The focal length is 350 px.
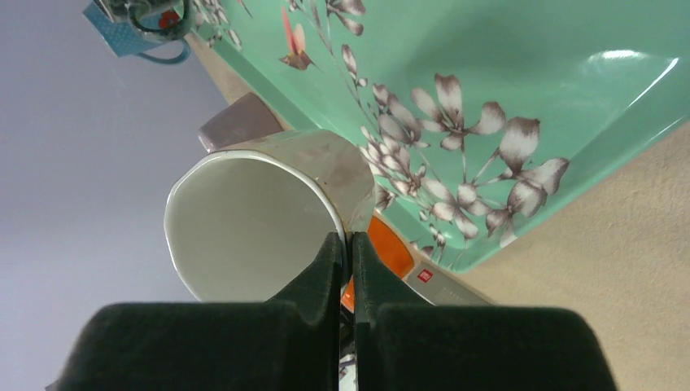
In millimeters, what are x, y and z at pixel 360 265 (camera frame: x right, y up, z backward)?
(2, -18, -102)

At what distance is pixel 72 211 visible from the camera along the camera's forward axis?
21.99 inches

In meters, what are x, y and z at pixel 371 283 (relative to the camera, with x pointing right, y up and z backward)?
(0.005, -0.021, -0.089)

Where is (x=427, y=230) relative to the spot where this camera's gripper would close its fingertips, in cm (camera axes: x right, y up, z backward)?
(6.7, -1.0, -15.7)

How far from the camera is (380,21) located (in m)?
0.183

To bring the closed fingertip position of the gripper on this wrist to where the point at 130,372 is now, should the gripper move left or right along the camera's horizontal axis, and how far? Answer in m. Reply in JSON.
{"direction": "left", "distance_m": 0.018}

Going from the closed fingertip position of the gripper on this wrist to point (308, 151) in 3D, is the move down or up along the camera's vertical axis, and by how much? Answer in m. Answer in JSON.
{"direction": "up", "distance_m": 0.036}

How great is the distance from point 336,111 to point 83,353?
0.276 m

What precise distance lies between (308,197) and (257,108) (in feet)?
0.963

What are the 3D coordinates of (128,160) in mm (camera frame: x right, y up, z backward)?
(-370, 68, -581)

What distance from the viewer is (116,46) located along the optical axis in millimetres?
411

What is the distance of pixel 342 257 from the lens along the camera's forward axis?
10.9 cm

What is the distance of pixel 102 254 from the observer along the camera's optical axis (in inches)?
23.65

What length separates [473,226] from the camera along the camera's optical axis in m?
0.246

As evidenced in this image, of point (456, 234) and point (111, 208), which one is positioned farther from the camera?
point (111, 208)

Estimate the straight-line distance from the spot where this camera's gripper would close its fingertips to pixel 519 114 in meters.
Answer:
0.093

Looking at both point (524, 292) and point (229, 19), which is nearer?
point (524, 292)

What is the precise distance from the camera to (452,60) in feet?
0.536

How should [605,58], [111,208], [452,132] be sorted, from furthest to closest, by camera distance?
[111,208] > [452,132] > [605,58]

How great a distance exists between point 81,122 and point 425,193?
550 millimetres

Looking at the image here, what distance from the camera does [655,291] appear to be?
165mm

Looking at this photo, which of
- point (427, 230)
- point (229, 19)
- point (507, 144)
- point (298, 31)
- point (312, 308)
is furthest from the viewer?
point (229, 19)

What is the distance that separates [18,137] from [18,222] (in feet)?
0.426

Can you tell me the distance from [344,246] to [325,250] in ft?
0.034

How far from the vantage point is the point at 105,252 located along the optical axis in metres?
0.602

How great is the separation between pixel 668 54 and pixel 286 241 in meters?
0.169

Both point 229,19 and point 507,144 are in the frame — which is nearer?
point 507,144
